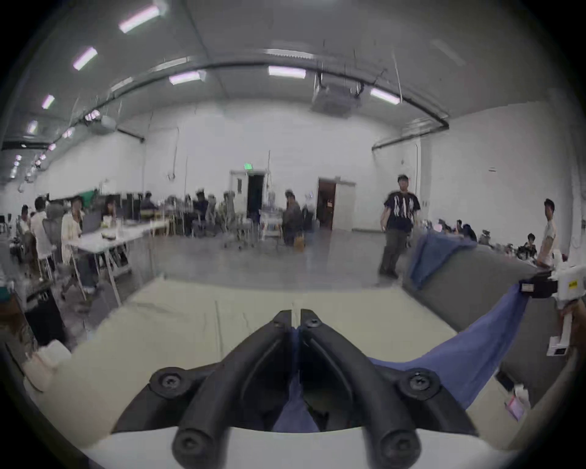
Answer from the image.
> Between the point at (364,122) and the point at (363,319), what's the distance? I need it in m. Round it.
8.2 meters
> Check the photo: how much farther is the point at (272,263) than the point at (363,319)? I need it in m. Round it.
2.3 meters
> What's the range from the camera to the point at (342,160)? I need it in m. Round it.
6.6 meters
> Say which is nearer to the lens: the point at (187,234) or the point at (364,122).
the point at (187,234)
